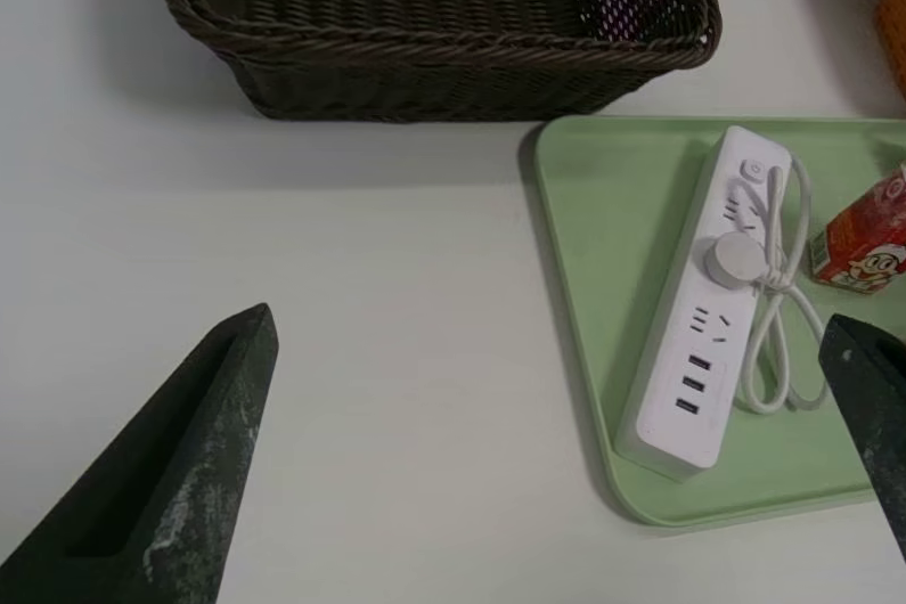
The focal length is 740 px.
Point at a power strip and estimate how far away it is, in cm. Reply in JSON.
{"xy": [686, 383], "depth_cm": 39.5}
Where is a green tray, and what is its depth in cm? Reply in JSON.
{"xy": [620, 164], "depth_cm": 48.3}
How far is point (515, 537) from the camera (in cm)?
37.9
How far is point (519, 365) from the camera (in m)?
0.416
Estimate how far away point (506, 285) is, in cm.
43.4
